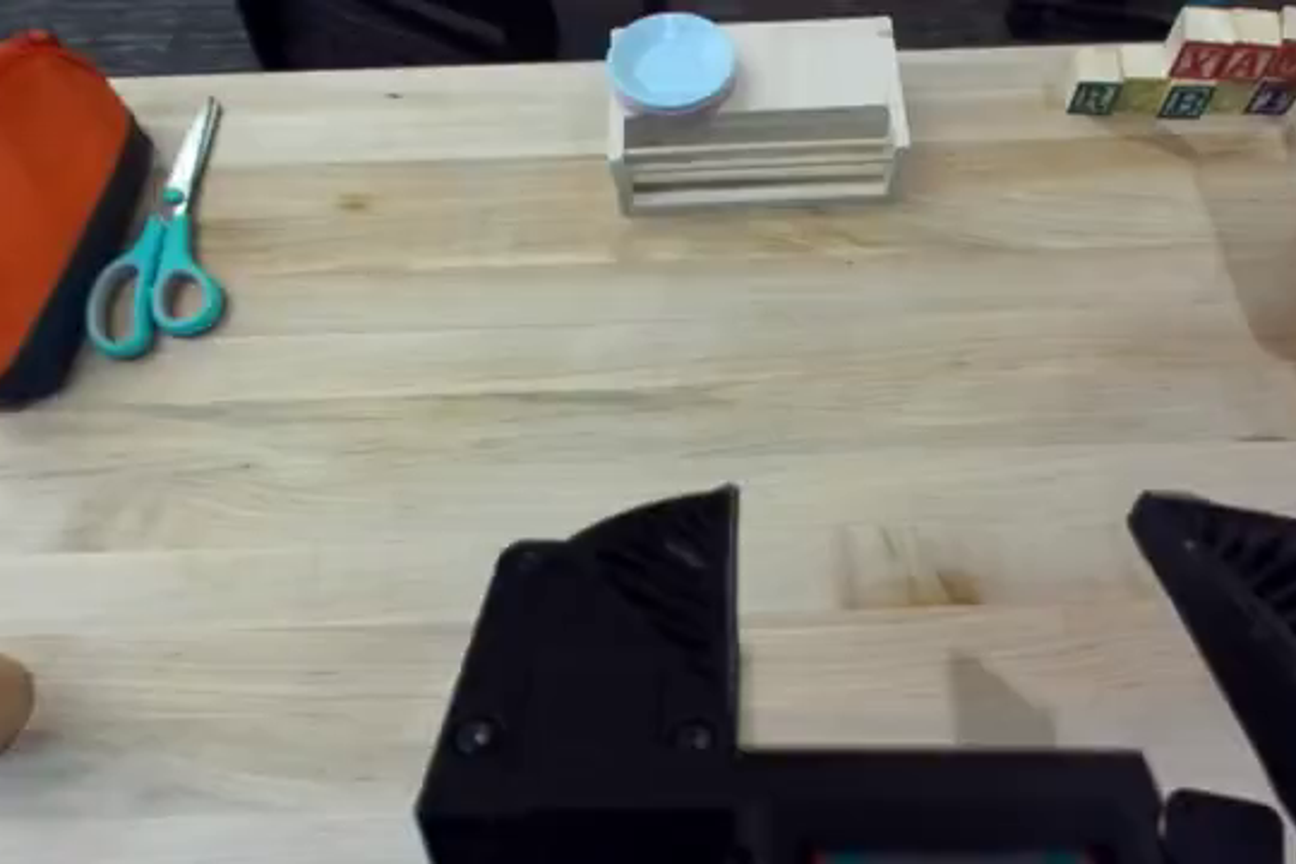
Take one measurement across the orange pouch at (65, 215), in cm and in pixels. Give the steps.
Physical size ≈ 21.3 cm
Opposite edges: (65, 378), (66, 51)
Size in the image = sqrt((66 - 65)^2 + (378 - 51)^2) = 327 px
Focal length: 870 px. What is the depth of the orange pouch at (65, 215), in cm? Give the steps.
Distance from the camera = focal length * physical size / size in the image = 870 * 21.3 / 327 = 56.7 cm
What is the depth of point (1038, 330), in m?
0.536
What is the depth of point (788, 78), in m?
0.553
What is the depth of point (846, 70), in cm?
55.5
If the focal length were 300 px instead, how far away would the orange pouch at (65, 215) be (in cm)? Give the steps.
Distance from the camera = focal length * physical size / size in the image = 300 * 21.3 / 327 = 19.5 cm
